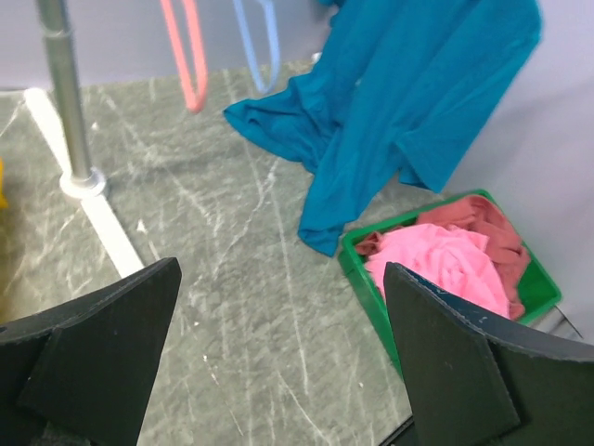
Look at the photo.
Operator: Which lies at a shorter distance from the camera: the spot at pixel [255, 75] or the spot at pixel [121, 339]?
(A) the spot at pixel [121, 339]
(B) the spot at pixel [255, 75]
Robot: (A)
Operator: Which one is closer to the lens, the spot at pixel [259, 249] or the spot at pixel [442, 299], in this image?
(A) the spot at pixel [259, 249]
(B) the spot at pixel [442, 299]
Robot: (B)
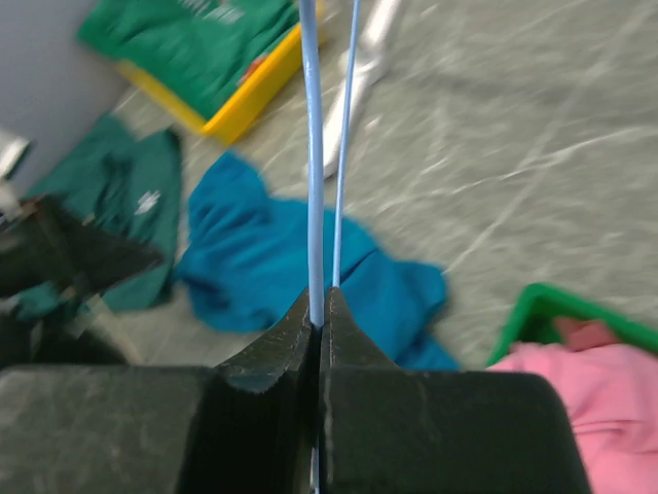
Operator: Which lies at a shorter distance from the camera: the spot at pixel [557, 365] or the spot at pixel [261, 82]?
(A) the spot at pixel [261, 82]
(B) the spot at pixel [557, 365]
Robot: (B)
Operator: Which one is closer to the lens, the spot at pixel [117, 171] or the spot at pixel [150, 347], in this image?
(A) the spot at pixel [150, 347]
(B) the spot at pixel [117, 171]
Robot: (A)
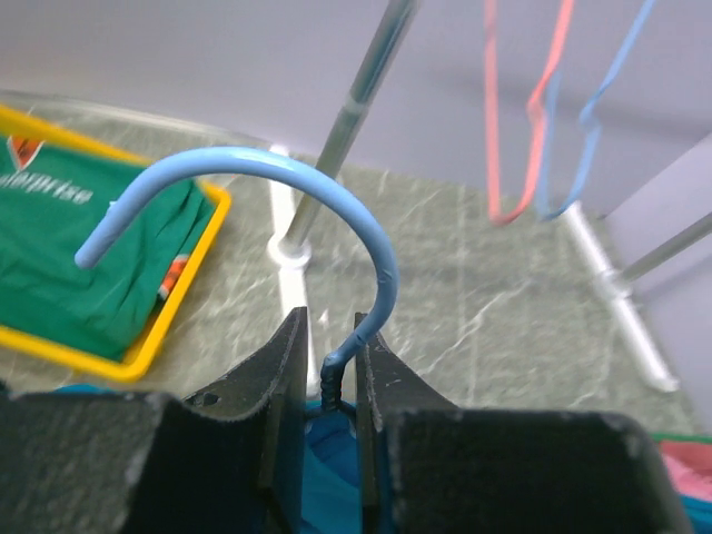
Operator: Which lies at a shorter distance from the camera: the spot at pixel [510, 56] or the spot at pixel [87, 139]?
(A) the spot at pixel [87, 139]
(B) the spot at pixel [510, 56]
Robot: (A)
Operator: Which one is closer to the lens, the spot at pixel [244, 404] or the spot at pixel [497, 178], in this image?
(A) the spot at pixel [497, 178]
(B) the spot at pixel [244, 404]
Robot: (B)
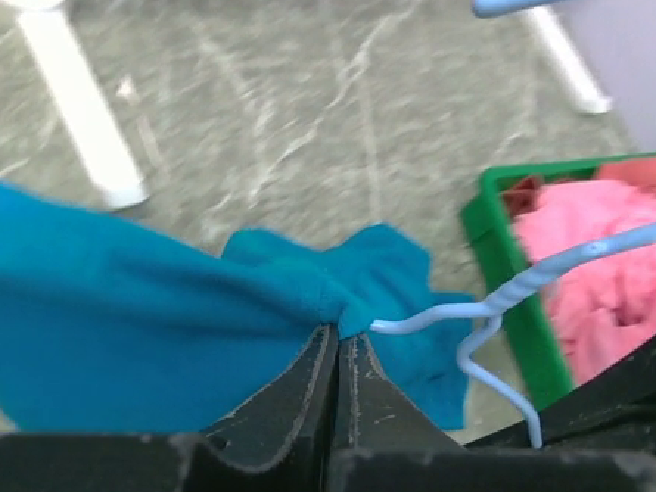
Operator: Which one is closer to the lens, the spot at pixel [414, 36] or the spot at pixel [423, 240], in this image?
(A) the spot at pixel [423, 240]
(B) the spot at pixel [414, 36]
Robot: (A)
